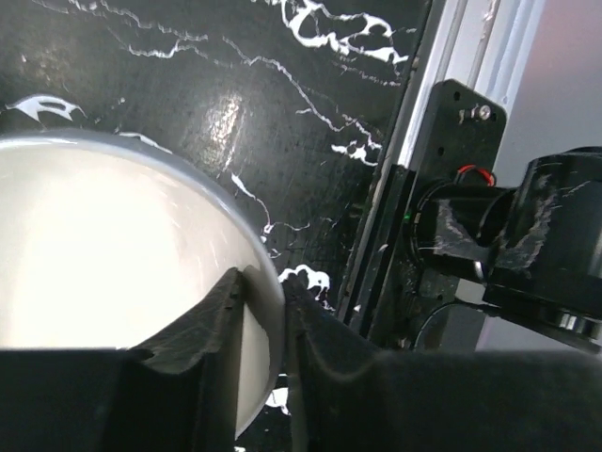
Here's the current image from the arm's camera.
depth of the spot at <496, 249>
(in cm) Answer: 21.6 centimetres
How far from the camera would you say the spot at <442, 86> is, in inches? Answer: 11.4 inches
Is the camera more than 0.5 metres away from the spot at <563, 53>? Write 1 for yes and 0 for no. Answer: 0
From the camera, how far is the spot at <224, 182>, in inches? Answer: 9.1 inches
